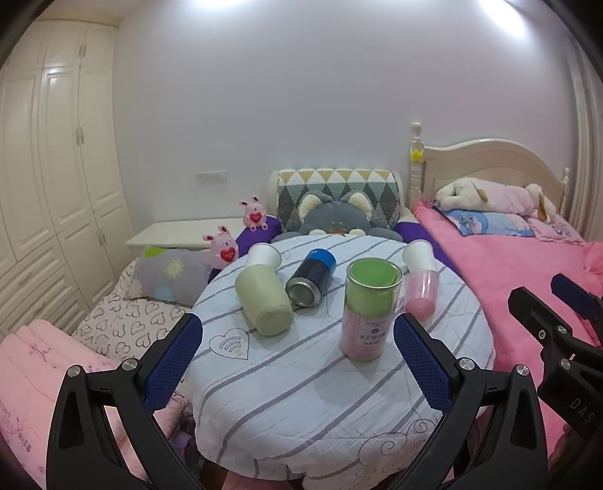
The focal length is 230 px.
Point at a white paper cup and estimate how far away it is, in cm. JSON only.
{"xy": [262, 254], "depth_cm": 45.3}
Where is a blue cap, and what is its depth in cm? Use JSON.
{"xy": [319, 254], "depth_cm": 44.4}
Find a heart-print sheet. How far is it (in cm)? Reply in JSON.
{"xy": [120, 329], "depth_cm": 85.6}
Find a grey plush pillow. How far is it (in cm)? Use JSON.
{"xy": [166, 274], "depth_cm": 107.5}
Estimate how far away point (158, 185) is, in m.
1.532
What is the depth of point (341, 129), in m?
1.194
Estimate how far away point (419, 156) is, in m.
1.115
